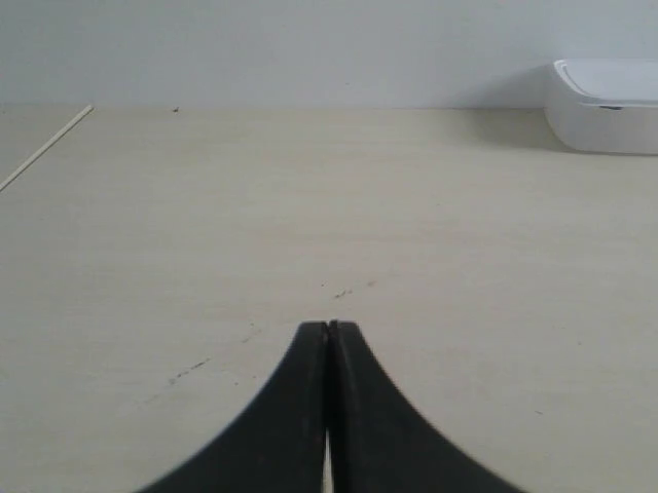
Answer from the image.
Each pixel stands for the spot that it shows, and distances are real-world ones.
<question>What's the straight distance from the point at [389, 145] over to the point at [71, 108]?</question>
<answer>It comes to 0.430 meters.</answer>
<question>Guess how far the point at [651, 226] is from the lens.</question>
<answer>Maybe 0.439 meters.</answer>
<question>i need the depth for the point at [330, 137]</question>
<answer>About 0.597 meters from the camera.</answer>
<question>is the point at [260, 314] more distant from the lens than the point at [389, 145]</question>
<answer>No</answer>
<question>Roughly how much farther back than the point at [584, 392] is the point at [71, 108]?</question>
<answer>Just about 0.376 meters.</answer>
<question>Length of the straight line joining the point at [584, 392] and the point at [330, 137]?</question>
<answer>Close to 0.386 meters.</answer>
